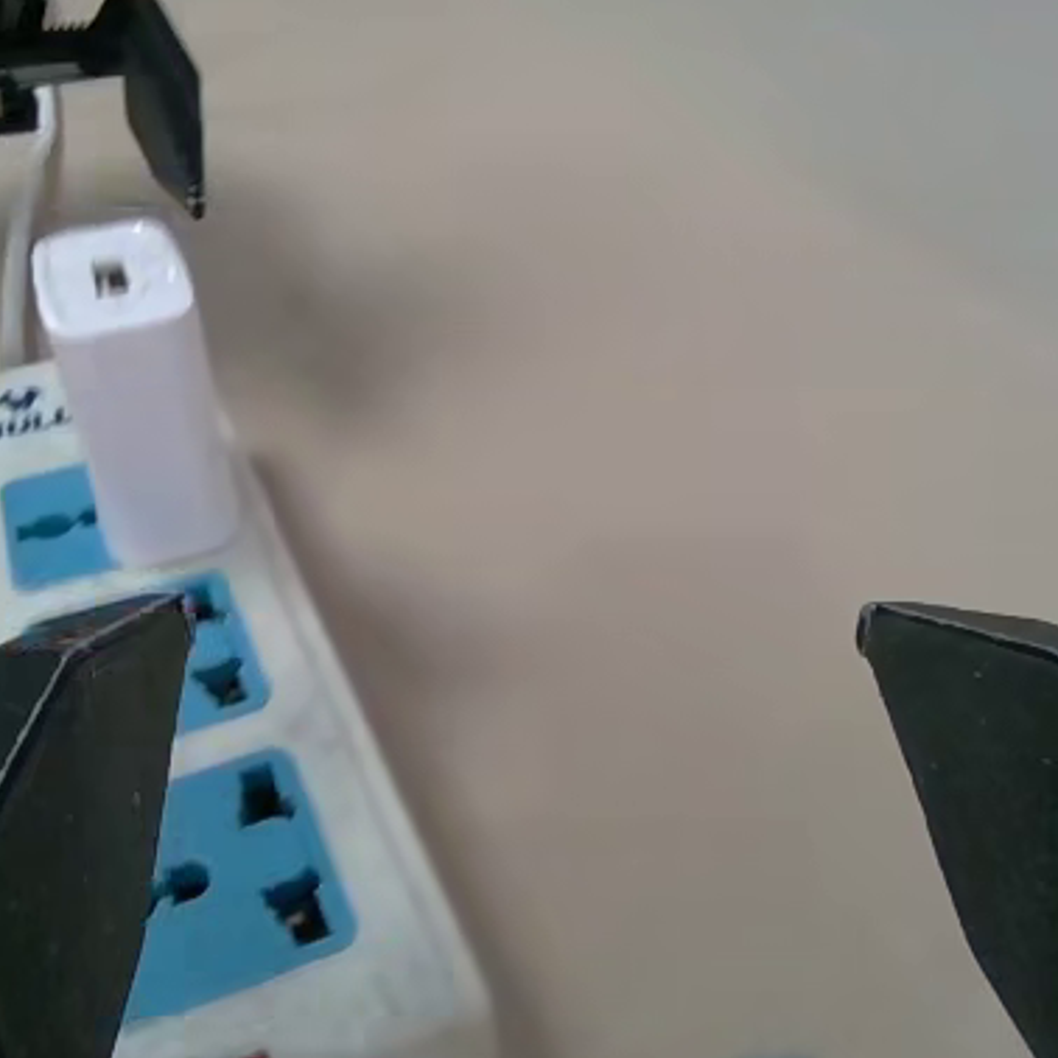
Q1. To grasp the charger at pixel (130, 398), what opening width is needed? Roughly is fine. Write numbers in words.
A1. one inch

